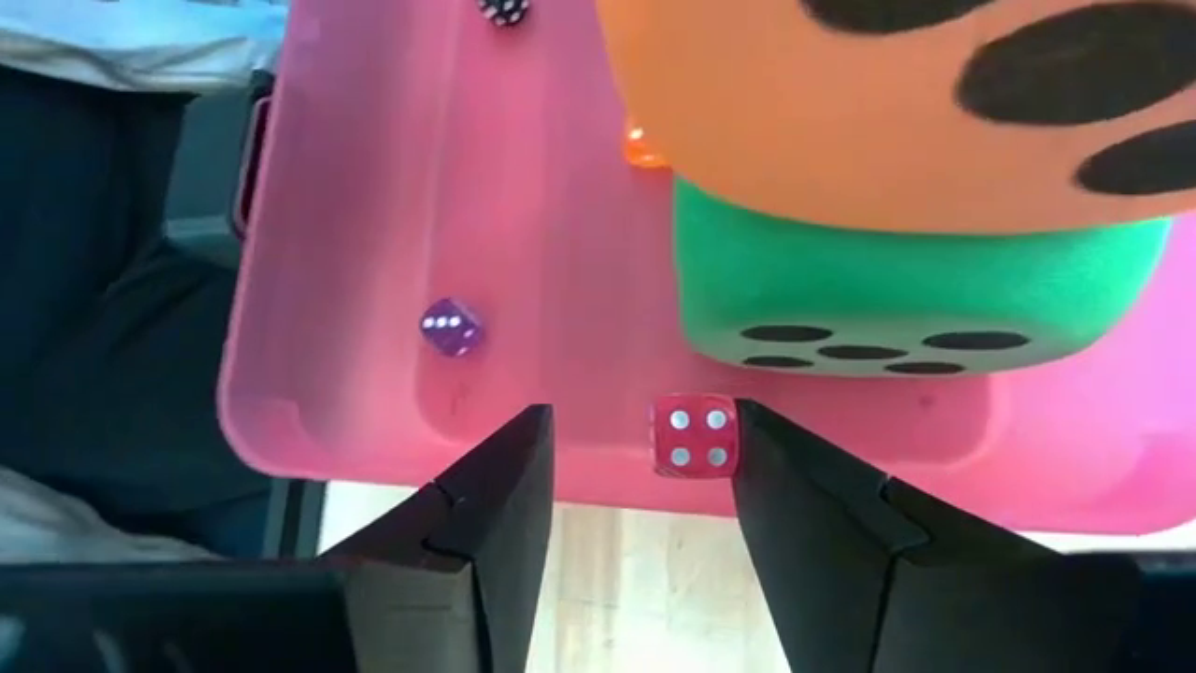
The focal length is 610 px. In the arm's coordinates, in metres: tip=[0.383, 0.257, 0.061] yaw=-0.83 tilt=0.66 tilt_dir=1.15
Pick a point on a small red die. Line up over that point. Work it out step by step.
Small red die: pixel (696, 423)
Going straight down, the gripper lands at: (653, 437)
Offset right in the picture ≈ 0.008 m
Offset up in the picture ≈ 0.002 m
Picture right, in the arm's axes = (cos(yaw), sin(yaw)) = (cos(-0.83), sin(-0.83)) = (0.675, -0.738)
Picture up, in the arm's axes = (-sin(yaw), cos(yaw)) = (0.738, 0.675)
Move = offset right · picture right + offset up · picture up = 0.008 · (0.675, -0.738) + 0.002 · (0.738, 0.675) = (0.007, -0.005) m
Goal = tip + move = (0.383, 0.257) + (0.007, -0.005) = (0.390, 0.252) m
Distance to move = √(0.007² + (-0.005)²) = 0.009 m
Lined up before moving (within 0.02 m)? 0.009 < 0.02, so yes
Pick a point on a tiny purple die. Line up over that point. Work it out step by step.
Tiny purple die: pixel (451, 328)
Going straight down, the gripper lands at: (653, 437)
Offset right in the picture ≈ -0.072 m
Offset up in the picture ≈ 0.038 m
Picture right, in the arm's axes = (cos(yaw), sin(yaw)) = (cos(-0.83), sin(-0.83)) = (0.675, -0.738)
Picture up, in the arm's axes = (-sin(yaw), cos(yaw)) = (0.738, 0.675)
Move = offset right · picture right + offset up · picture up = -0.072 · (0.675, -0.738) + 0.038 · (0.738, 0.675) = (-0.021, 0.079) m
Goal = tip + move = (0.383, 0.257) + (-0.021, 0.079) = (0.362, 0.336) m
Distance to move = √((-0.021)² + 0.079²) = 0.082 m
Lined up before moving (within 0.02 m)? 0.082 ≥ 0.02, so no
